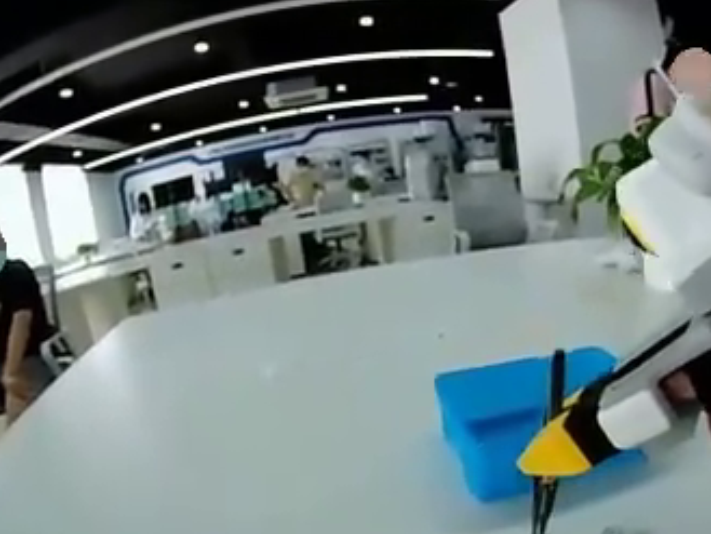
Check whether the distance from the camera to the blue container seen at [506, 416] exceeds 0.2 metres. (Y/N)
Y
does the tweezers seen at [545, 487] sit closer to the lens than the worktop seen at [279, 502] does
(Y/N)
Y
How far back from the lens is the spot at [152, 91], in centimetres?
I'd say 432.1 centimetres.
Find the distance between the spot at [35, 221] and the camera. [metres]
Estimated at 4.349 metres.
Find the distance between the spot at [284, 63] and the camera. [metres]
4.370 metres.
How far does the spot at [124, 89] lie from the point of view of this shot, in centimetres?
It's 406.6 centimetres away.
